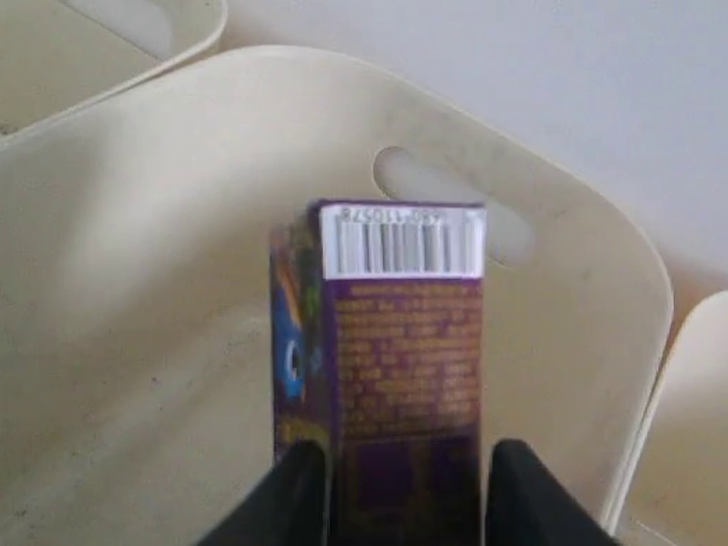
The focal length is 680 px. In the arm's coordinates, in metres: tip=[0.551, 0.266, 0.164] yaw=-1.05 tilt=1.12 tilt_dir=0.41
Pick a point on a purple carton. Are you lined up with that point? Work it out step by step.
Purple carton: pixel (402, 362)
Where the gripper would land if lowered straight down: (412, 487)
Offset right in the image ≈ -0.008 m
Offset up in the image ≈ 0.007 m
Image right, in the arm's axes = (cos(yaw), sin(yaw)) = (cos(-1.05), sin(-1.05)) = (0.498, -0.867)
Image up, in the arm's axes = (-sin(yaw), cos(yaw)) = (0.867, 0.498)
Move = offset right * image right + offset up * image up = -0.008 * (0.498, -0.867) + 0.007 * (0.867, 0.498) = (0.002, 0.010) m
Target = tip + move = (0.551, 0.266) + (0.002, 0.010) = (0.553, 0.276) m
Distance to move = sqrt(0.002^2 + 0.010^2) = 0.010 m
Lined up (within 0.02 m)? 0.010 < 0.02, so yes
